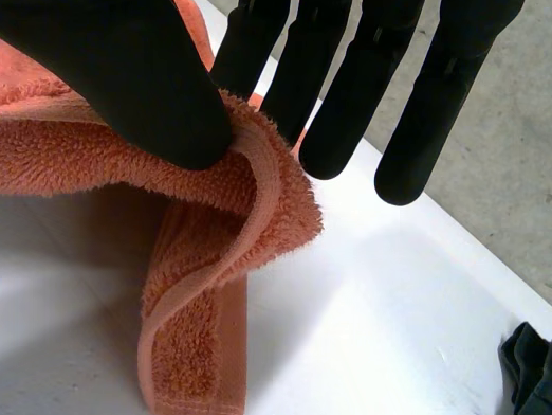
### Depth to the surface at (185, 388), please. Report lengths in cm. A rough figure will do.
about 14cm

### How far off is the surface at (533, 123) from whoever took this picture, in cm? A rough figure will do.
about 54cm

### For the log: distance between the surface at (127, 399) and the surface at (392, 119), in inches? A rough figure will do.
about 22in

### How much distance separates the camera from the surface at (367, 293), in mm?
about 281mm

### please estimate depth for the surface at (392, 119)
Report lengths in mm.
about 624mm

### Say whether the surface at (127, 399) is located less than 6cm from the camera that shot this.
no

